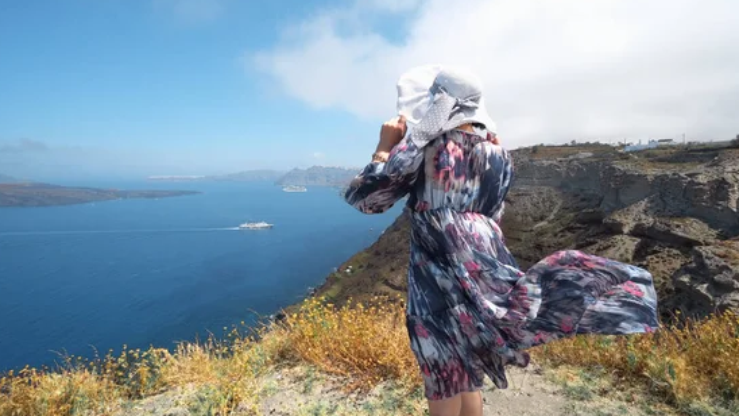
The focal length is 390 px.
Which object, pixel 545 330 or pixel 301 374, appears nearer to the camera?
pixel 545 330

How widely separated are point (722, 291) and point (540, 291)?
13.9 m

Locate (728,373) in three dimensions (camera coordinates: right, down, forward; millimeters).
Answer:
(2965, 1361, 3147)

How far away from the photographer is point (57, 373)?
3.80 m

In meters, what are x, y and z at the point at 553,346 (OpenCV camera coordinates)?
(1.92, 1.44, 3.99)

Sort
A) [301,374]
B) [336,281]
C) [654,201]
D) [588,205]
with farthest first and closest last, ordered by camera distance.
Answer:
[336,281], [588,205], [654,201], [301,374]

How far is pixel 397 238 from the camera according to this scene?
6413cm

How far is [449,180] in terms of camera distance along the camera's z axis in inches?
68.1

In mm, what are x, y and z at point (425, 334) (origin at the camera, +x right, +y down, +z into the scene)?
(260, 580, 1773)

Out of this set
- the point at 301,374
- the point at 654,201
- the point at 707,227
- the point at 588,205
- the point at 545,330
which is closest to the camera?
the point at 545,330

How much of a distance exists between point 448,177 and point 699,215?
99.0ft

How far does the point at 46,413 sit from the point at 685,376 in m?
5.14

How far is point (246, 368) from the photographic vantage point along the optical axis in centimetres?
368

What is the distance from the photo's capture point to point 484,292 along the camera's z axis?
167 centimetres

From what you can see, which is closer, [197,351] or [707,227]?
[197,351]

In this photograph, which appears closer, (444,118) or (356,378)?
(444,118)

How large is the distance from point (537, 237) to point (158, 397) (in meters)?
41.7

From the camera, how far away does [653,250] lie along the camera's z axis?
2438 cm

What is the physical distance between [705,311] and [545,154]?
52923 millimetres

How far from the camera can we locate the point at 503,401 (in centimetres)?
321

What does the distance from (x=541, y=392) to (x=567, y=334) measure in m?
2.22

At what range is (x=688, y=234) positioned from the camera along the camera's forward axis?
77.2 feet

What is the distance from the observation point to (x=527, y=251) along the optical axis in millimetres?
37409
